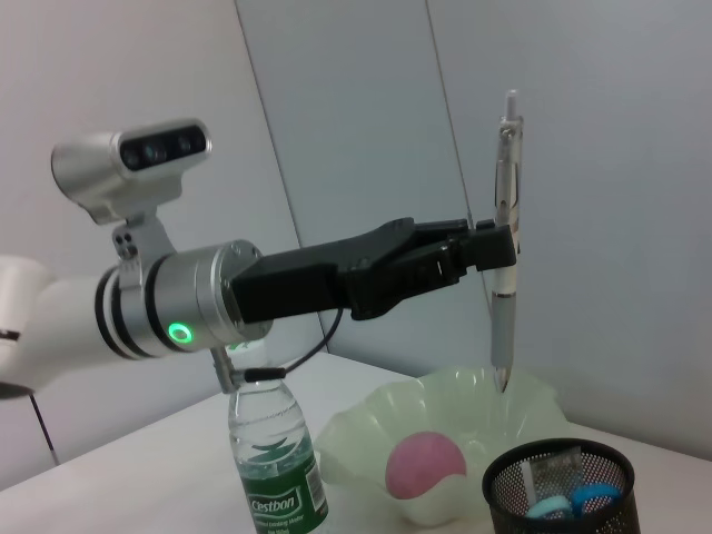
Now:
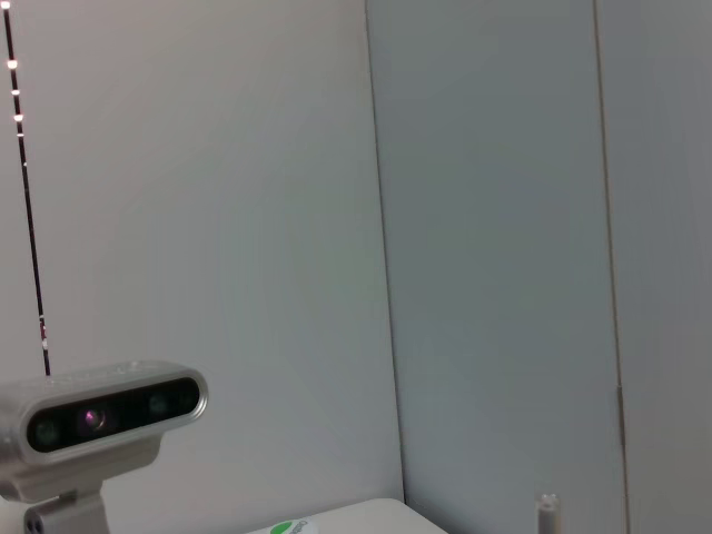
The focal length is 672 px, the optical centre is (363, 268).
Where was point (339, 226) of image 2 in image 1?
[228, 128]
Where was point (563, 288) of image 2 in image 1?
[419, 146]
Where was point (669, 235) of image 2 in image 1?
[484, 88]
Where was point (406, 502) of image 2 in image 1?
[329, 353]
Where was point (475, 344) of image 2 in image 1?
[362, 207]
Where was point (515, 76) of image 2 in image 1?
out of view
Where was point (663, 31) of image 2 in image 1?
out of view
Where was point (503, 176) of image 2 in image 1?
[360, 61]
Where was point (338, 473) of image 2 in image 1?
[268, 340]
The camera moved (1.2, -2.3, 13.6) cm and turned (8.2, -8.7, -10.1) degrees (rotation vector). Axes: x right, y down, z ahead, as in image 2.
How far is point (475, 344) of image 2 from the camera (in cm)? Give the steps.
Same point in image 1: (362, 207)
Lens distortion: small
Corrected for the turn = (362, 207) rotated by (-8.2, 8.7, 10.1) degrees = (467, 313)
Disparity in y = 313 - 344 = -31 px
Pixels from centre = 313 - 268 = 45 px
Depth = (focal length * move down - pixels from centre * move ahead) / disparity = (672 * (-2.3) - 45 * 13.6) / (-31) = (-1545.6 - 612) / (-31) = -2157.6 / (-31) = 69.6 cm
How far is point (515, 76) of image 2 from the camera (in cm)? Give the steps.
Same point in image 1: out of view, so can't triangulate
Estimated depth ≈ 58.5 cm
